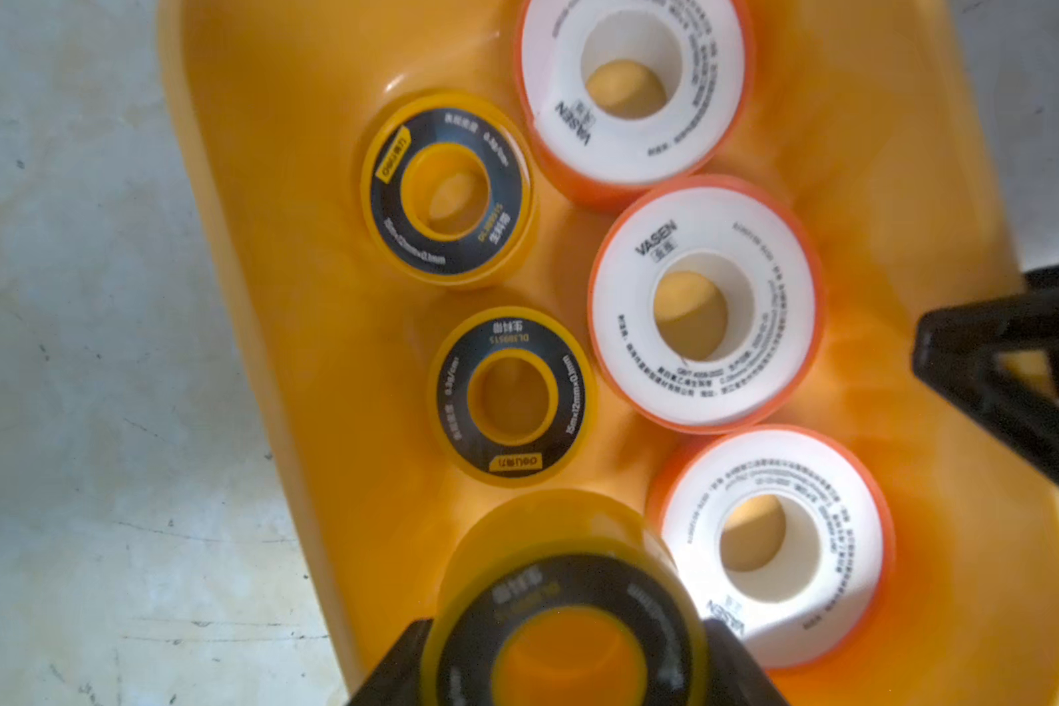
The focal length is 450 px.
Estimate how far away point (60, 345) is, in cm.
16.8
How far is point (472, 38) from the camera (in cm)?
15.5
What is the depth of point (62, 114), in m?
0.167
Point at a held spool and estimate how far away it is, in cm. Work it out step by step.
Position in the image: (564, 685)
Endpoints: (430, 634), (703, 640)
Size in pixels = sqrt((703 - 430)^2 + (640 - 634)^2) = 273 px
True size: about 4.5 cm
Depth = focal length * true size / size in pixels = 450 * 4.5 / 273 = 7.4 cm
